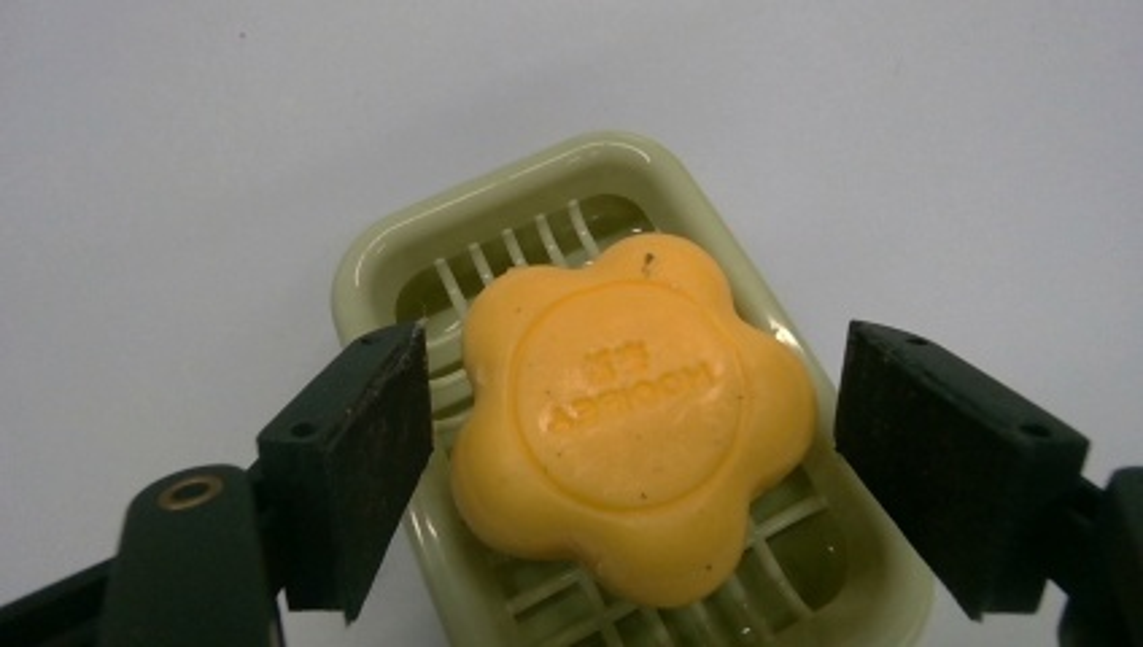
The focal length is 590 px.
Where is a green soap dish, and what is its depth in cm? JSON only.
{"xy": [826, 586], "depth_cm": 11.4}
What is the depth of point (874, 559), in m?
0.105
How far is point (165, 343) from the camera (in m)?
0.155
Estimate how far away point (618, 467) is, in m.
0.090
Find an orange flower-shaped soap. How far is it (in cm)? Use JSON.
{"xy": [640, 421], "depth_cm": 9.2}
